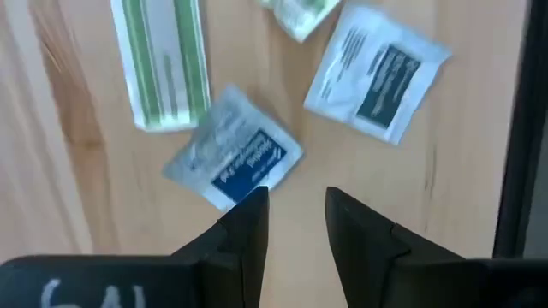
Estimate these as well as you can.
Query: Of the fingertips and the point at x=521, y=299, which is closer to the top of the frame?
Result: the fingertips
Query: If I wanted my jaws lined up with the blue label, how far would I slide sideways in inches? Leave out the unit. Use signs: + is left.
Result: 0.7
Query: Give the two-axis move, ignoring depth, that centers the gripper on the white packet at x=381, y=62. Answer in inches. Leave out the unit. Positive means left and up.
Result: (-1.7, 2.1)
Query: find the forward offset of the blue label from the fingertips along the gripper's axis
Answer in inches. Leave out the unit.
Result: 1.3
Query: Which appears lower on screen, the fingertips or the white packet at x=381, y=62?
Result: the fingertips
